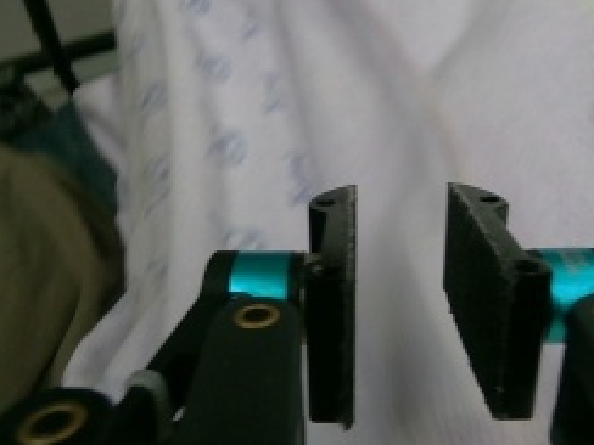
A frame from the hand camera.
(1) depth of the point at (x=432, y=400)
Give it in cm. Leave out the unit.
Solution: 14.7
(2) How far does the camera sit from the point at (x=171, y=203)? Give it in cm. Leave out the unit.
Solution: 21.3
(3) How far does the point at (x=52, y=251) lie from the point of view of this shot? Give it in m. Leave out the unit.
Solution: 0.303
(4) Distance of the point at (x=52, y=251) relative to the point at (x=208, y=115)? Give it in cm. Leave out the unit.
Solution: 13.0
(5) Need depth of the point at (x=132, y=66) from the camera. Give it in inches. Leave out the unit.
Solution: 11.0
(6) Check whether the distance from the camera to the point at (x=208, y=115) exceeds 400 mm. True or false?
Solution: False.
